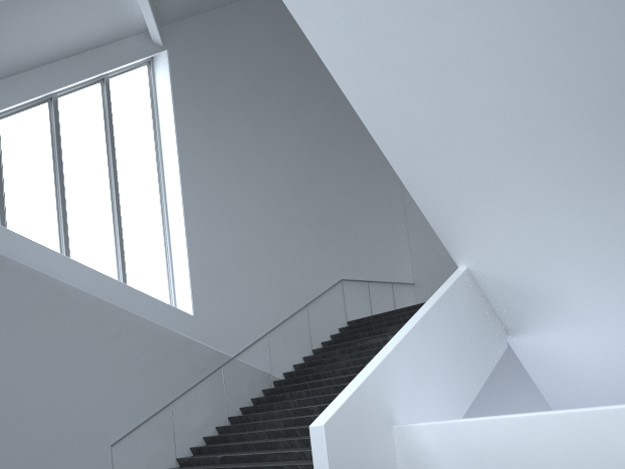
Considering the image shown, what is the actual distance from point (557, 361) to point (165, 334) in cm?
791

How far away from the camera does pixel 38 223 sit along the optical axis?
1731 centimetres

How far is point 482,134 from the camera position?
12574 millimetres

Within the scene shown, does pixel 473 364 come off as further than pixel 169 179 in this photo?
No

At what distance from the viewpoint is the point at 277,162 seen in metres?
22.1

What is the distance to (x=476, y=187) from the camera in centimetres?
1385

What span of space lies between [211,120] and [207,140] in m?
0.54

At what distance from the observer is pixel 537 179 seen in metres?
12.7

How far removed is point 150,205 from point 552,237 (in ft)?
30.3

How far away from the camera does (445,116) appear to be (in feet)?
41.9

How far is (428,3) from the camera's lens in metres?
11.0

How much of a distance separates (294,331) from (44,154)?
699cm

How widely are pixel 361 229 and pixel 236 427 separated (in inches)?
311

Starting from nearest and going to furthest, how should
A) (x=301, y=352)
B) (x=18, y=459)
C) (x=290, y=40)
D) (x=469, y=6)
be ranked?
(x=469, y=6) < (x=18, y=459) < (x=301, y=352) < (x=290, y=40)

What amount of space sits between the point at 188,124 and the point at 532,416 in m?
11.9

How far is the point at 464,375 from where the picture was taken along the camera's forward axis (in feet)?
50.2

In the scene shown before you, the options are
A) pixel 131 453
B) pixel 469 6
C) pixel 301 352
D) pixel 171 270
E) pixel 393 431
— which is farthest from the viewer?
pixel 301 352

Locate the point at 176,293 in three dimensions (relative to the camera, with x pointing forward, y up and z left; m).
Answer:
(19.27, -1.27, 2.88)

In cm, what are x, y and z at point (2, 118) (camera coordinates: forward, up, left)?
(1718, 213, 569)

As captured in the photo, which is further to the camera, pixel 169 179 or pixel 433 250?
pixel 433 250

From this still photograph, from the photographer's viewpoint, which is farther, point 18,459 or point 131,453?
point 131,453

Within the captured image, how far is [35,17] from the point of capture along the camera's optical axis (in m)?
16.0

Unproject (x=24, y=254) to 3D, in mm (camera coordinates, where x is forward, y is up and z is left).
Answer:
(16213, -369, 5045)
